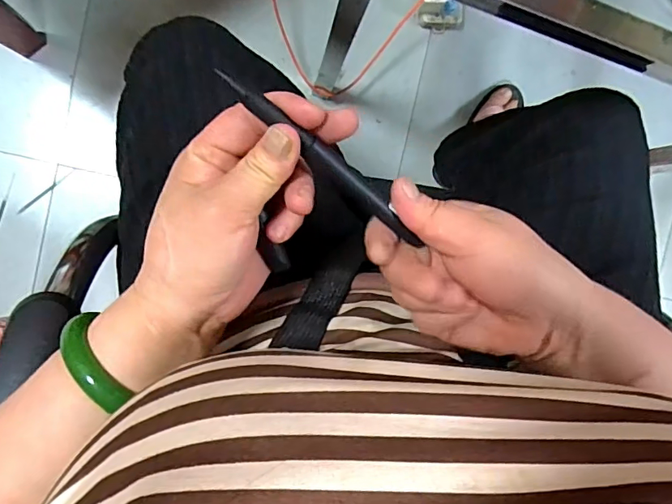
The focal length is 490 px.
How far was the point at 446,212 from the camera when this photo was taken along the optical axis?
0.814 ft

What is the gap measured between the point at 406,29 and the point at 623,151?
22.97 inches

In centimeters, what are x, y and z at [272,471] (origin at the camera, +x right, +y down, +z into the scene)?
(-1.8, 6.4, 14.2)

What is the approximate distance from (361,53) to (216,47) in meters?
0.551

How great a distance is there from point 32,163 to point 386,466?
913mm

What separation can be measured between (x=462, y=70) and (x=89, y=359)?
893 millimetres

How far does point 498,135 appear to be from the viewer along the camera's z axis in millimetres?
507

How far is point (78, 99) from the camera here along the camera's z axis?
33.82 inches

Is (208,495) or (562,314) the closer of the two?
(208,495)

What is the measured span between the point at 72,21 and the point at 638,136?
87.2 cm

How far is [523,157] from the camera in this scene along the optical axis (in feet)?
1.502

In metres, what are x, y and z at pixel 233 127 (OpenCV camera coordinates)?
(-0.049, -0.059, 0.233)

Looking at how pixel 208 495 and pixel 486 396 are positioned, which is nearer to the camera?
pixel 208 495

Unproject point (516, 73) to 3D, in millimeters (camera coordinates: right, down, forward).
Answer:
(360, -356, 971)

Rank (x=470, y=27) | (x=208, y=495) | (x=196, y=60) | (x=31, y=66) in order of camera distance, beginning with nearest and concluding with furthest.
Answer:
(x=208, y=495) → (x=196, y=60) → (x=31, y=66) → (x=470, y=27)

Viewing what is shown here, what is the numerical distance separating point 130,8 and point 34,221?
16.23 inches

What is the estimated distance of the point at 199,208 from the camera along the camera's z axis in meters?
0.220

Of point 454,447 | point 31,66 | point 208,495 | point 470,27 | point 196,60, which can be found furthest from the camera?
point 470,27

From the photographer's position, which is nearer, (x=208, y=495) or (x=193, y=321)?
(x=208, y=495)

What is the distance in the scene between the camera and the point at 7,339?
298 mm

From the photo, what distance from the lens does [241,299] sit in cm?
25.7

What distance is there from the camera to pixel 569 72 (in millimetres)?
969

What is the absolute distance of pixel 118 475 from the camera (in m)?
0.147
